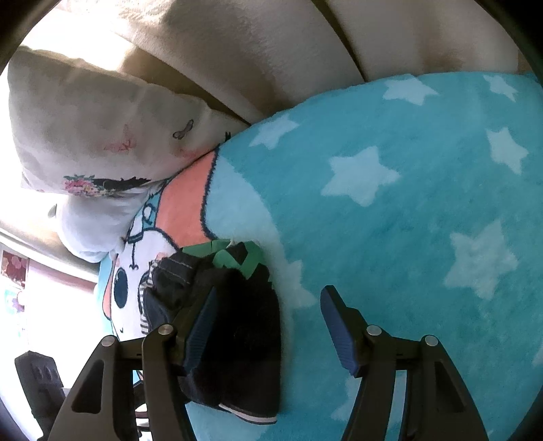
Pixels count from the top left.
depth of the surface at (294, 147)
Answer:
It's about 7.4 in away.
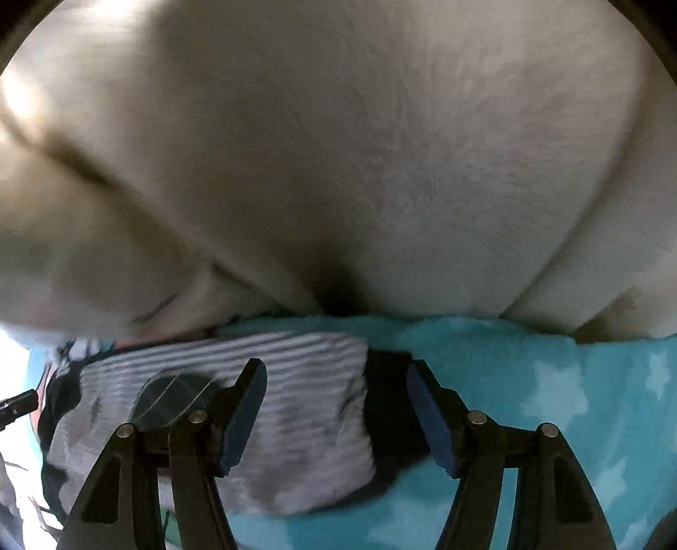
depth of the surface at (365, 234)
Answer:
It's about 4.5 in away.
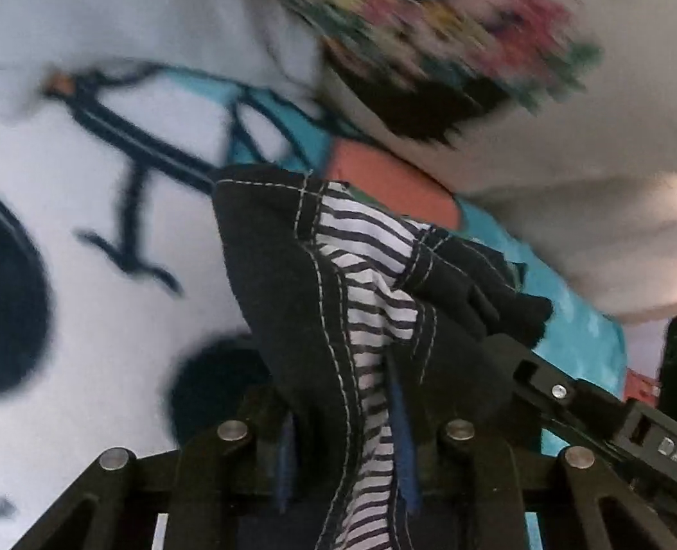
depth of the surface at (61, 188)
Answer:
It's about 6.1 in away.
